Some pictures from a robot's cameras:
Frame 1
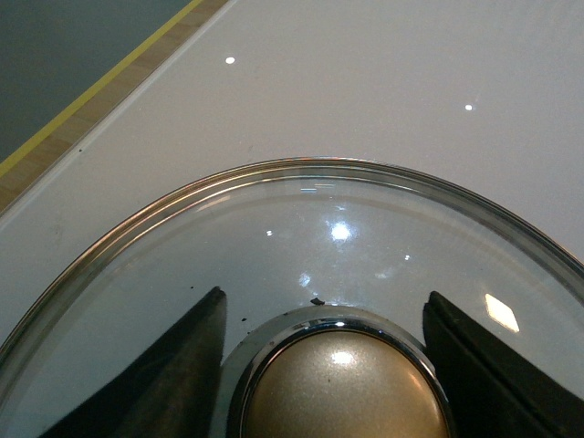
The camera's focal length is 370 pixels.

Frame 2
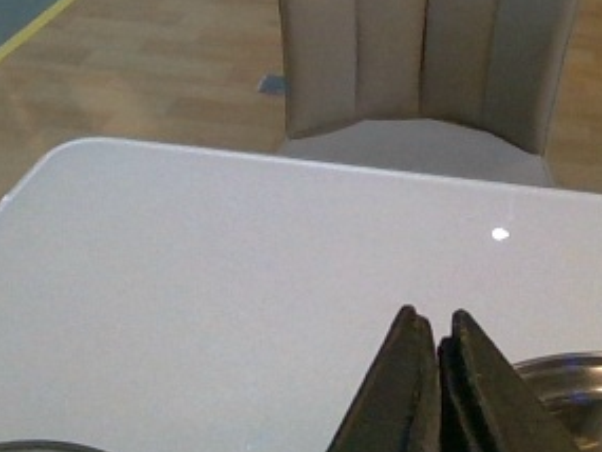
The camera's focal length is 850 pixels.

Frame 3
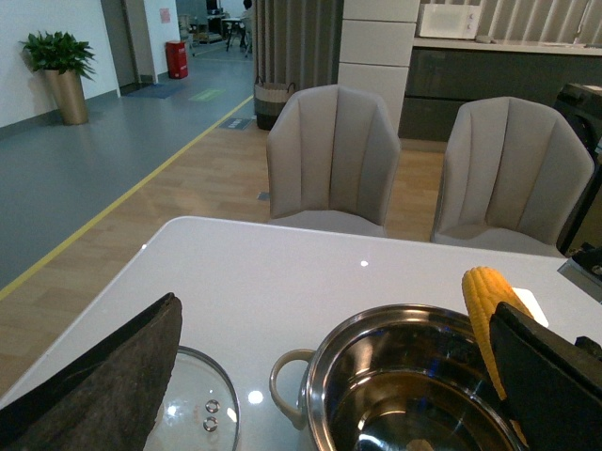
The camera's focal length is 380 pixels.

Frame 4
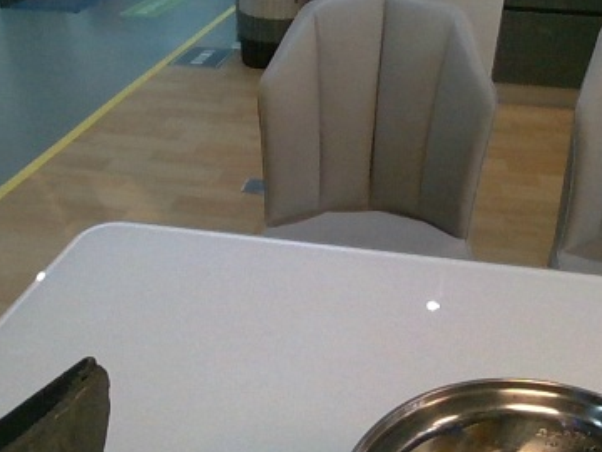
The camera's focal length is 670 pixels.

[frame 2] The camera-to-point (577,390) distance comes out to three hundred eighty-nine millimetres.
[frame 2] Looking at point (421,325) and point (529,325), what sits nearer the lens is point (421,325).
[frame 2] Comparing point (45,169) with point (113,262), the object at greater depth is point (45,169).
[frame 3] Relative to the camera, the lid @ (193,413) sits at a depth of four hundred fifty-seven millimetres.
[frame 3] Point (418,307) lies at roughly four hundred fourteen millimetres from the camera.
